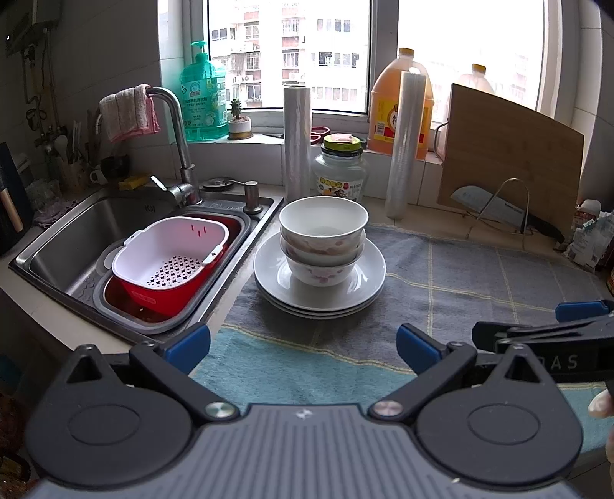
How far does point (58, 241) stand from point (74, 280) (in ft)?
0.966

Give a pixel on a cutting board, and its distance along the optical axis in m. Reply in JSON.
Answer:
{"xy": [510, 161], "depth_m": 0.455}

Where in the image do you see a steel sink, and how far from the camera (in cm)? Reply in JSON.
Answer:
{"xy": [77, 238], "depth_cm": 61.9}

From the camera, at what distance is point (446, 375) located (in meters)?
0.070

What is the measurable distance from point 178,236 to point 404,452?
580 mm

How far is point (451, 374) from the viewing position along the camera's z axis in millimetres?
70

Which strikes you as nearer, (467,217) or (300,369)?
(300,369)

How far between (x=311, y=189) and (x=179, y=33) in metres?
0.637

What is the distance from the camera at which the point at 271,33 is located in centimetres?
61.9

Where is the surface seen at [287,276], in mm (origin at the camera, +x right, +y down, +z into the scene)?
(-21, 24, 379)

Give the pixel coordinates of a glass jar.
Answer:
(340, 173)

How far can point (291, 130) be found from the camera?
1.773 ft

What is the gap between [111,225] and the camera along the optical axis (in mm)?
737

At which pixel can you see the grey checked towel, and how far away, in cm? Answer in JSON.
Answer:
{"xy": [461, 276], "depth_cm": 41.2}

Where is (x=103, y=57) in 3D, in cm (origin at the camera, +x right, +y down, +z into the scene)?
(-63.7, -63.8, 56.9)

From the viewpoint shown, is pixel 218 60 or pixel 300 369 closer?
pixel 300 369

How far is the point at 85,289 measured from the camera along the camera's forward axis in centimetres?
38.2

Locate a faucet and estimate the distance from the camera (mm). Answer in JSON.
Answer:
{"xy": [180, 154], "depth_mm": 570}

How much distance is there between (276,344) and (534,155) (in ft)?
2.050

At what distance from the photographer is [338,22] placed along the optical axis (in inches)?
22.12

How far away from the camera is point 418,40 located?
505 millimetres

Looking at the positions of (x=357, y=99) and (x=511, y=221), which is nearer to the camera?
(x=511, y=221)
